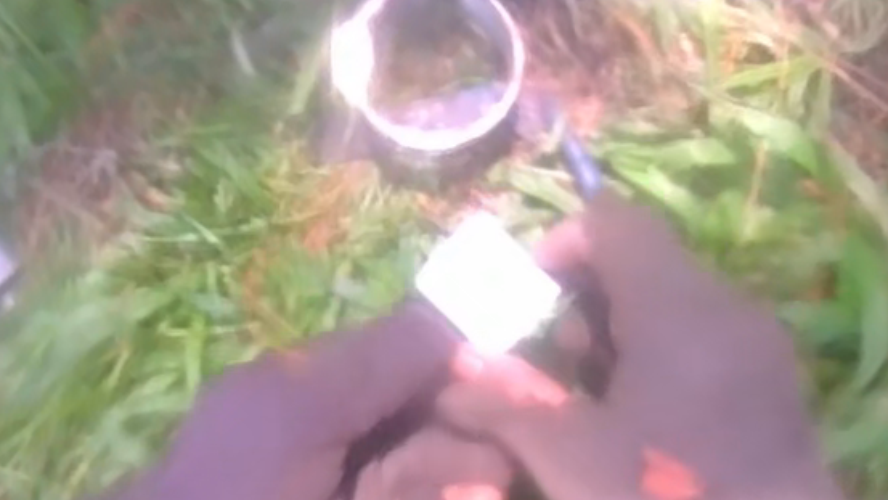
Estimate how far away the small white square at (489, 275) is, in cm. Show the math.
Opposite edges: (439, 239), (539, 337)
Physical span ≈ 5.4 cm
Span in the image = sqrt((539 - 439)^2 + (337 - 239)^2) = 140 px
Focal length ≈ 1060 px
Distance from the camera = focal length * physical span / span in the image = 1060 * 5.4 / 140 = 40.9 cm
